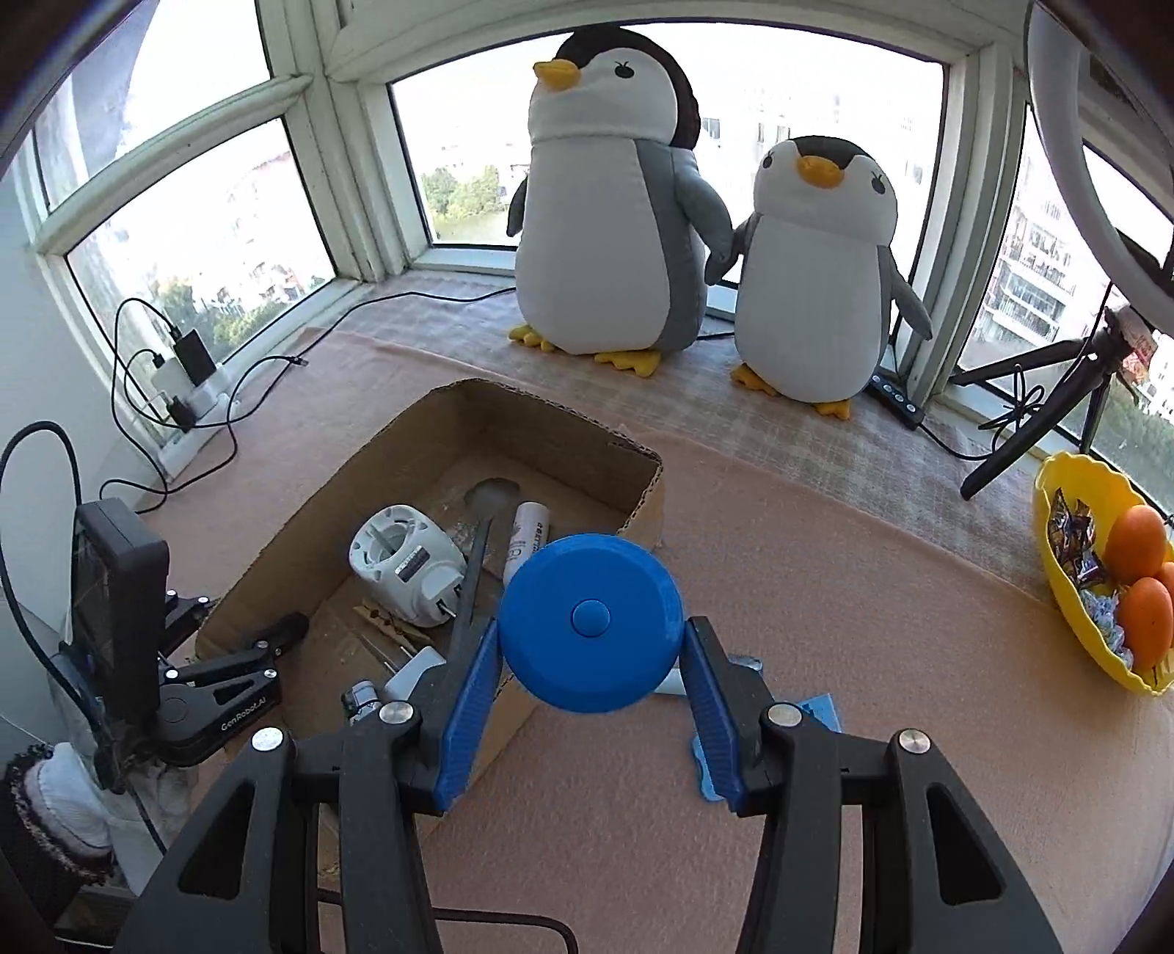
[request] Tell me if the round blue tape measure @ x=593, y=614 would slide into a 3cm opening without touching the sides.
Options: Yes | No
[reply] No
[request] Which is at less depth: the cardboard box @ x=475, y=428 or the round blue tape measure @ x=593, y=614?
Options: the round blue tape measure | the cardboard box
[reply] the round blue tape measure
